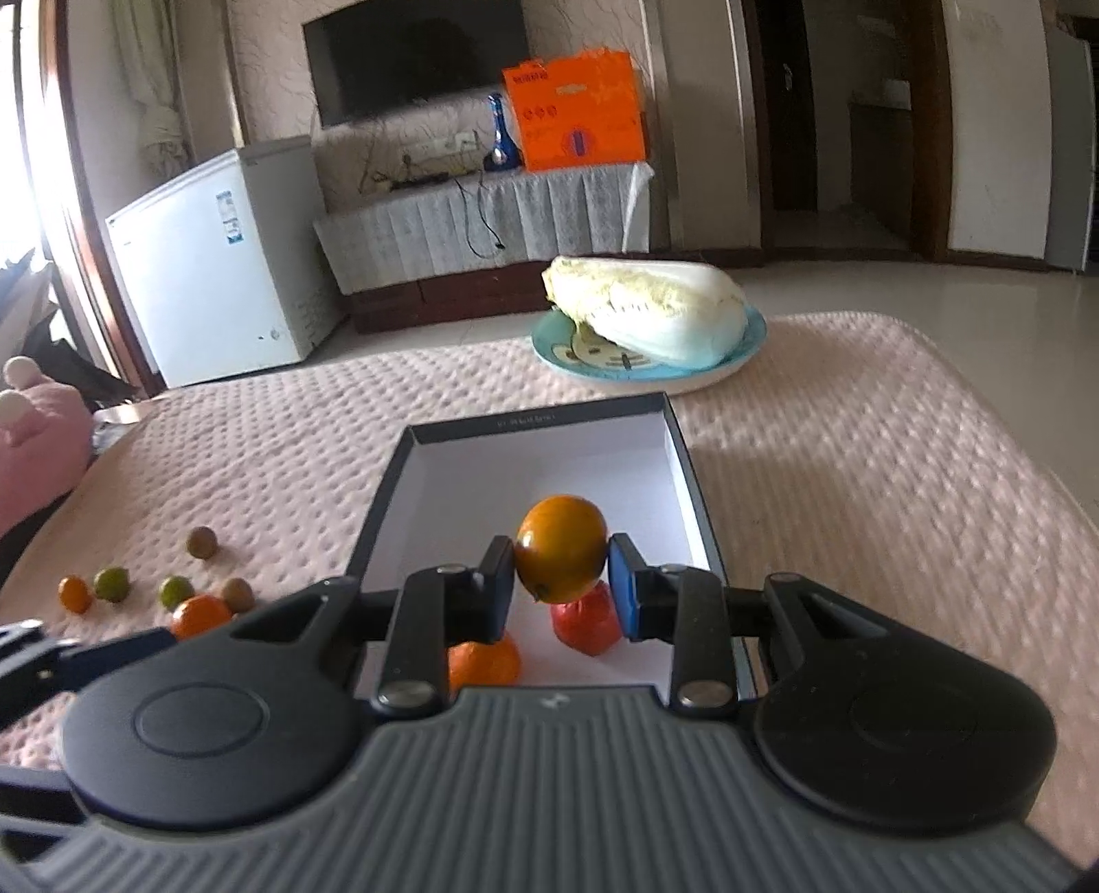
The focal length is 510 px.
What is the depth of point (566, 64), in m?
1.272
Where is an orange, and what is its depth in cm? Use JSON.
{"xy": [562, 534], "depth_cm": 12.6}
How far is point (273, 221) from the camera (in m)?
1.531
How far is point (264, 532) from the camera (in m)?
0.319
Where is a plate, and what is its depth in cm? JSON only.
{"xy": [585, 345], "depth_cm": 46.6}
